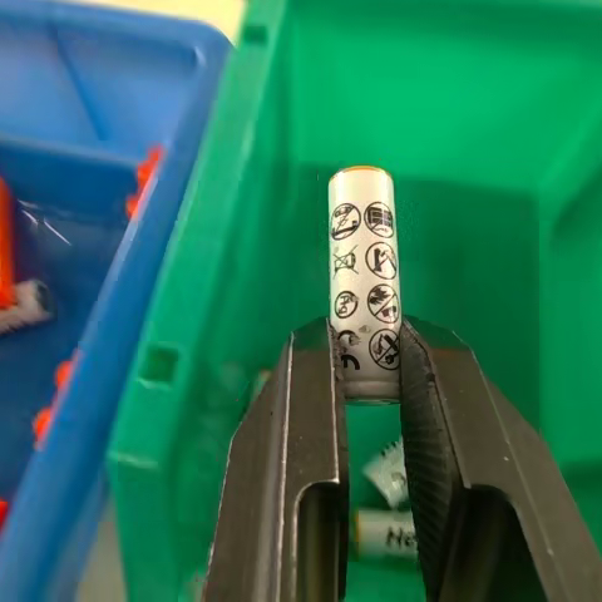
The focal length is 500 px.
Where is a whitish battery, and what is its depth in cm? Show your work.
Location: (364, 282)
Opposite edges: (330, 283), (399, 282)
Size in the image = √((399 - 330)² + (283 - 282)²) = 69 px
True size ≈ 1.3 cm
Depth = focal length × true size / size in the image = 500 × 1.3 / 69 = 9.4 cm
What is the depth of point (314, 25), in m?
0.169
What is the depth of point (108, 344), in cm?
11.9
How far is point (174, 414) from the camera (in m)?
0.099
